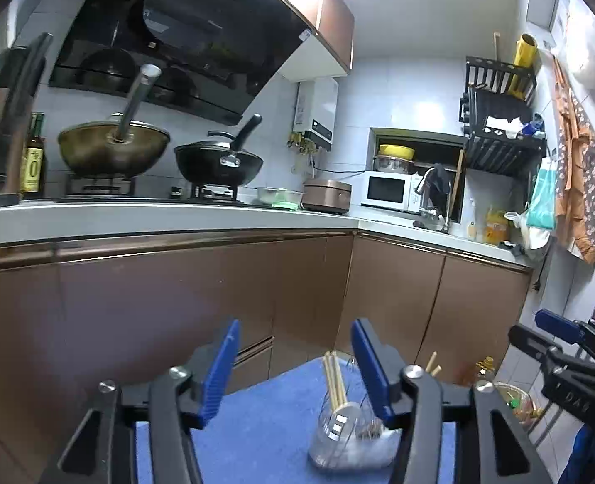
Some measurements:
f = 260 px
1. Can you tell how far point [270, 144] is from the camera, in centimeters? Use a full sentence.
The camera is separated from point [270, 144] by 140.5 centimeters.
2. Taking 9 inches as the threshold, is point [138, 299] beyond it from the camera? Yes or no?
yes
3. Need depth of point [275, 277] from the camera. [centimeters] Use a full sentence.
The camera is separated from point [275, 277] by 71.1 centimeters.
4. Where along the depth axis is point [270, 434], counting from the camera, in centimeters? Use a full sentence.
Point [270, 434] lies at roughly 32.9 centimeters from the camera.
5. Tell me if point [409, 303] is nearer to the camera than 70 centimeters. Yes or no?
no
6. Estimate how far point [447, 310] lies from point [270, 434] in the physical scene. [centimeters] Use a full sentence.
Point [447, 310] lies at a distance from point [270, 434] of about 97.0 centimeters.
